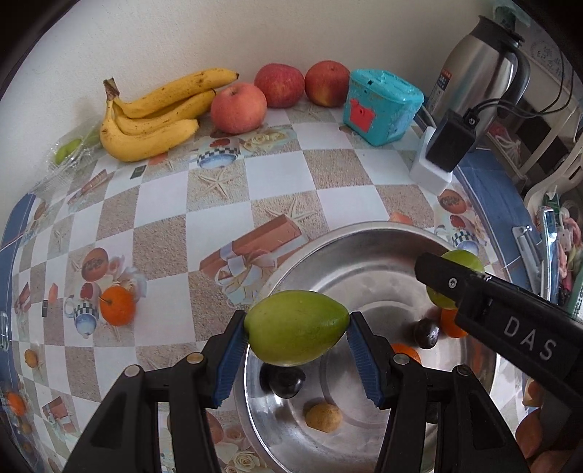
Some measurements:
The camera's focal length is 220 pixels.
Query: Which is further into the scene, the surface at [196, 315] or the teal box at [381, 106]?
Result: The teal box at [381, 106] is further.
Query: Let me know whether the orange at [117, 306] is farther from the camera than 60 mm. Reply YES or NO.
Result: YES
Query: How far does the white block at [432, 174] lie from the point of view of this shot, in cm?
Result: The camera is 21.4 cm from the white block at [432, 174].
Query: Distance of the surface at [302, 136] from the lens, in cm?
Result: Maybe 25.2 cm.
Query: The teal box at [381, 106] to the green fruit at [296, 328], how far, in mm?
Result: Somewhere around 245 mm.
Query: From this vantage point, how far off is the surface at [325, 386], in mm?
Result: Maybe 154 mm.
